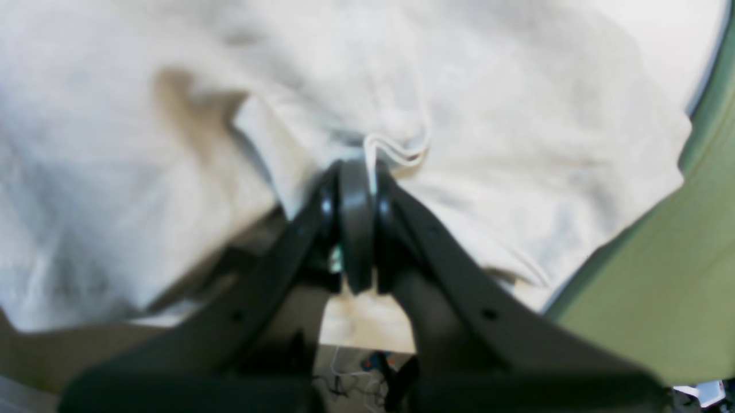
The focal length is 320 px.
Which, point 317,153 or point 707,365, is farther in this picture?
point 707,365

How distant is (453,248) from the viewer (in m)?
0.08

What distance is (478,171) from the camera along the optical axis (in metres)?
0.13

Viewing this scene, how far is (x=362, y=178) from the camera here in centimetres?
10.1

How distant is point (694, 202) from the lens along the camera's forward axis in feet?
0.60

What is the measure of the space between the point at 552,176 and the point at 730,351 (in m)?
0.35

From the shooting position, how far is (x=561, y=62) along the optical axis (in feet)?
0.40

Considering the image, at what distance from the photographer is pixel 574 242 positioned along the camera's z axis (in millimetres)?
147

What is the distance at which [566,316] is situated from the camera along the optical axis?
197mm

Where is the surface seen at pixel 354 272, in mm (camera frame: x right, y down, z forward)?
(-5, 21, 100)

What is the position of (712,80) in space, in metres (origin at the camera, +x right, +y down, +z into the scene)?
(0.166, -0.061, 0.148)

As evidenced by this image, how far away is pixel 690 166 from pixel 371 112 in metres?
0.18

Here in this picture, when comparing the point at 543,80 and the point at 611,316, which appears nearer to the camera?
the point at 543,80

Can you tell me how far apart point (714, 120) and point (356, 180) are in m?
0.20

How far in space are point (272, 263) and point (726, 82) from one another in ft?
0.74

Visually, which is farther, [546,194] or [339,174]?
[546,194]

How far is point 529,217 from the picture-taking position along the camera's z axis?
14.3 centimetres

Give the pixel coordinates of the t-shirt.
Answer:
(171, 114)
